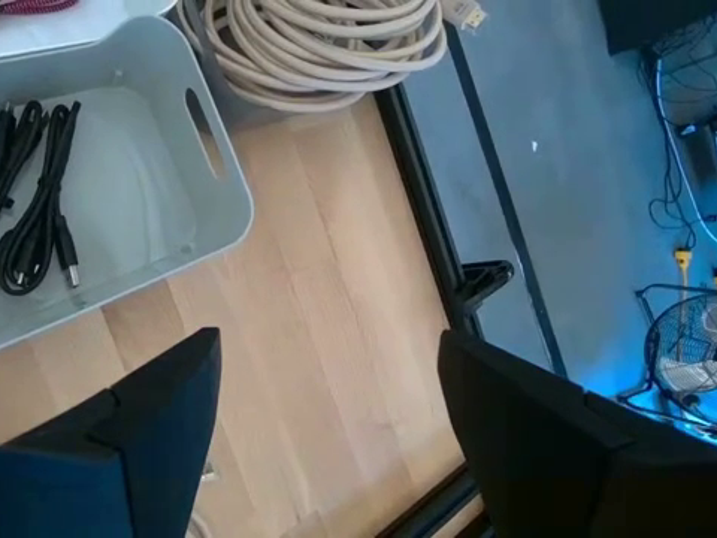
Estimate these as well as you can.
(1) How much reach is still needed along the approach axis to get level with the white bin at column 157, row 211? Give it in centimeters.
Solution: 23.8 centimeters
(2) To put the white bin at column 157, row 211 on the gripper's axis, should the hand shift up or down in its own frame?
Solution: down
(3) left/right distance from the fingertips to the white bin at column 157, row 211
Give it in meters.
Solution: left 0.102 meters
